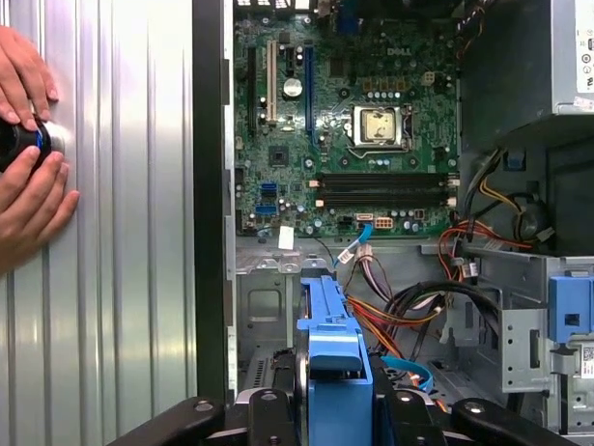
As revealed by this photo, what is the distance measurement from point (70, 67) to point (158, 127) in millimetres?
121

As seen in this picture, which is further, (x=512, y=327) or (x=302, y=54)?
(x=302, y=54)

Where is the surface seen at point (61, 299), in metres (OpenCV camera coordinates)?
(-0.266, 0.086, 0.429)

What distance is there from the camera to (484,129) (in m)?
0.378

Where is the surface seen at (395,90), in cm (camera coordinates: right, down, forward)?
(10.8, -14.6, 41.8)

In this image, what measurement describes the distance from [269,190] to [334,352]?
0.301 meters

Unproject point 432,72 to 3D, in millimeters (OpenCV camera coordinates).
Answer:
(147, -163, 410)

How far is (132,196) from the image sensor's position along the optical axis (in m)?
0.431

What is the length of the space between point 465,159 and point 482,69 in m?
0.098

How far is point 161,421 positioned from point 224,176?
0.187 meters

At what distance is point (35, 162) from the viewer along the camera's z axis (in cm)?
39.2

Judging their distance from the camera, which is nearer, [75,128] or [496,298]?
[496,298]

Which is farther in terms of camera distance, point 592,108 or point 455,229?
point 455,229

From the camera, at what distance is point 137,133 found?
16.93 inches

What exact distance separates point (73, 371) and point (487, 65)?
1.800 feet

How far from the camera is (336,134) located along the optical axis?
1.368ft

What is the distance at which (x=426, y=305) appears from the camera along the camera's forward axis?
1.365 feet

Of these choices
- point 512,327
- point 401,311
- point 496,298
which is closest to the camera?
point 512,327

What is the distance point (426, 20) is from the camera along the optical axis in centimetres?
41.7

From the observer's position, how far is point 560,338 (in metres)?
0.266

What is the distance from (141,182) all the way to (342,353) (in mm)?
372

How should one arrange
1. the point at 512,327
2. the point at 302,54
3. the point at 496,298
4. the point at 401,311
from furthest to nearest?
the point at 302,54 > the point at 401,311 > the point at 496,298 > the point at 512,327

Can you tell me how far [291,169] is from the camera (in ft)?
1.367
